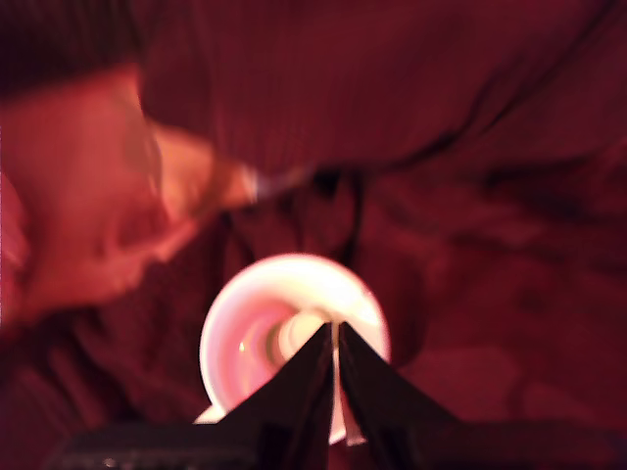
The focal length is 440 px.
**Question:** How much extra depth does the spot at (507, 404) have over the spot at (296, 52)? Measure in mm. Answer in a sentence.
**Answer:** The depth offset of the spot at (507, 404) relative to the spot at (296, 52) is 75 mm.

**Question:** How much extra depth does the spot at (598, 55) have over the spot at (379, 41)? Measure in mm. Answer in a sentence.
**Answer:** The depth offset of the spot at (598, 55) relative to the spot at (379, 41) is 33 mm.

**Question:** Determine the distance from the spot at (296, 52) to the spot at (598, 55). Measure in mm. Answer in a sentence.
**Answer:** As the crow flies, the spot at (296, 52) to the spot at (598, 55) is 166 mm.

**Question:** Is the spot at (475, 239) at less than 200 mm from the camera? True or false?
**Answer:** False.

**Question:** depth from camera for the spot at (287, 227)
Measure in mm. Answer in a sentence.
**Answer:** Along the camera's viewing axis, the spot at (287, 227) is 282 mm out.

**Question:** how about the spot at (26, 298), is it farther than 370 mm from the camera
True or false?
**Answer:** False.

